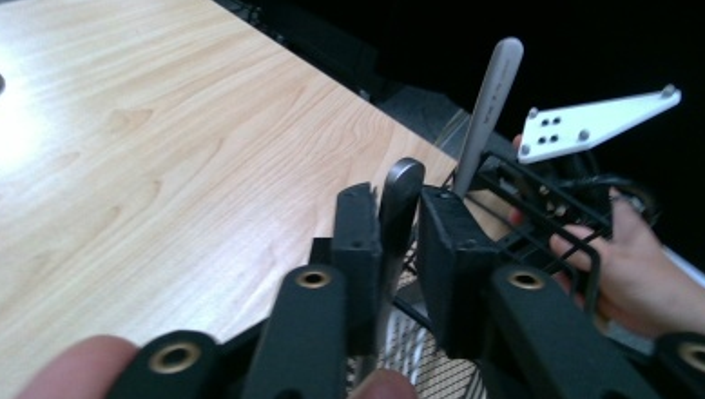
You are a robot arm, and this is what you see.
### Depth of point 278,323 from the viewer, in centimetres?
It's 6.1 centimetres away.

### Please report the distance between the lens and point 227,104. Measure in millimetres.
Looks like 359 millimetres.

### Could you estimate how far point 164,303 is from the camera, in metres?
Around 0.244 metres.

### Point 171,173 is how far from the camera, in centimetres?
I'd estimate 30.1 centimetres.

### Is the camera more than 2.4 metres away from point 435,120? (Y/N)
N.

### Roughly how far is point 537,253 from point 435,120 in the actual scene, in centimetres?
I'd say 124.3 centimetres.

